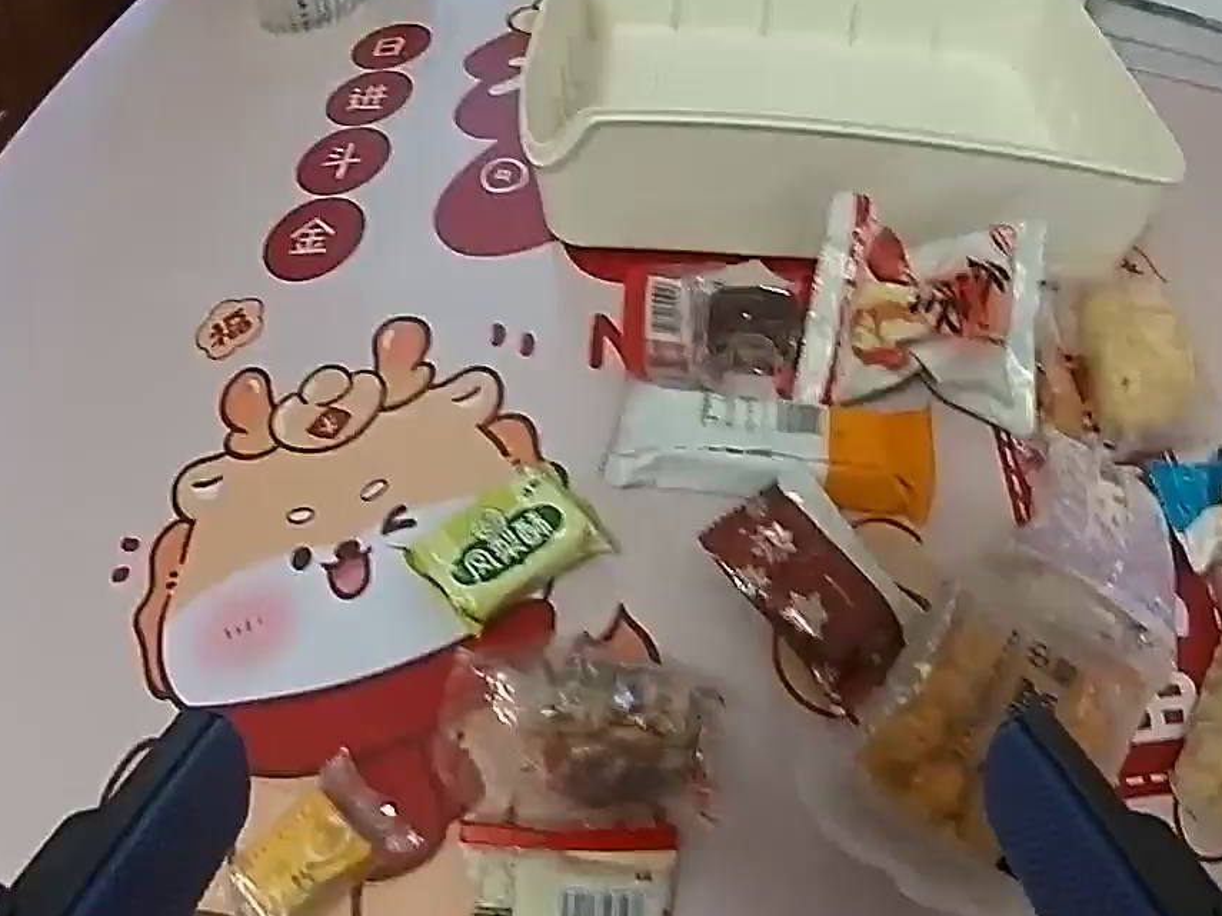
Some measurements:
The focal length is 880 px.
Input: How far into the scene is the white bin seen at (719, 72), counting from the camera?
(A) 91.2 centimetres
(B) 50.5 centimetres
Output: B
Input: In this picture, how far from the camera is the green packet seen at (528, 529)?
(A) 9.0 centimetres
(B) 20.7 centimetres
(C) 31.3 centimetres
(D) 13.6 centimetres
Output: C
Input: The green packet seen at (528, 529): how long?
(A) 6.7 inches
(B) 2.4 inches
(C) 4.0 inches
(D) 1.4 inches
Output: B
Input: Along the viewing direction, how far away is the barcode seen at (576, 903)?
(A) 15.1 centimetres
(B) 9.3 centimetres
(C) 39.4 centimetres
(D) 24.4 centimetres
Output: D
